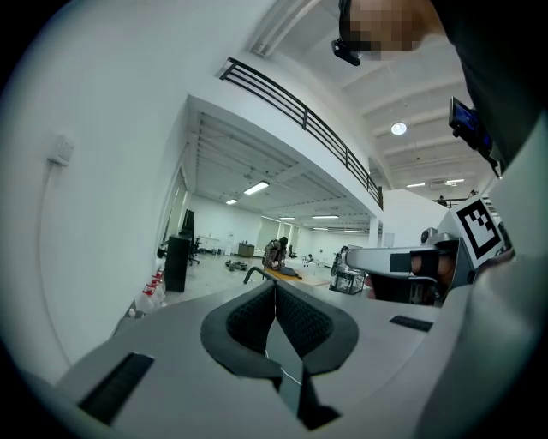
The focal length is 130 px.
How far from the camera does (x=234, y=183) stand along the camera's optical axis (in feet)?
13.349

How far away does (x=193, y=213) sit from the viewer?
16.825 feet

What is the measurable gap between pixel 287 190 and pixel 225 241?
12.997ft

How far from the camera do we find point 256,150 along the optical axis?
218.7cm

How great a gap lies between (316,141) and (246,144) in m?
1.208

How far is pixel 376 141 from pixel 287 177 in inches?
197.40

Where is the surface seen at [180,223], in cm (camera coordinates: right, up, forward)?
(-384.0, -22.5, 460.2)

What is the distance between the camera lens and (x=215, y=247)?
5716mm

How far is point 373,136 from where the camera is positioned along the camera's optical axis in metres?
4.051

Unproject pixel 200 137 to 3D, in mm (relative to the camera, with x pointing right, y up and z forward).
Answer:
(-1339, 1479, 1950)

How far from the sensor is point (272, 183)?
3549 millimetres

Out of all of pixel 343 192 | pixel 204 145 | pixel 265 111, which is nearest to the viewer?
pixel 265 111

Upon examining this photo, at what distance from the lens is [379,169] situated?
4.645 meters

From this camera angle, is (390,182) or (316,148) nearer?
(316,148)

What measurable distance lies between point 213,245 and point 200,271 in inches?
93.68

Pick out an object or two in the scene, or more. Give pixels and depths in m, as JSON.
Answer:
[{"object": "cart handle", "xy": [253, 268], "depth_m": 1.094}]

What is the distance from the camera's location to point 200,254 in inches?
211.48

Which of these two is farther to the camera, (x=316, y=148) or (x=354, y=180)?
(x=354, y=180)
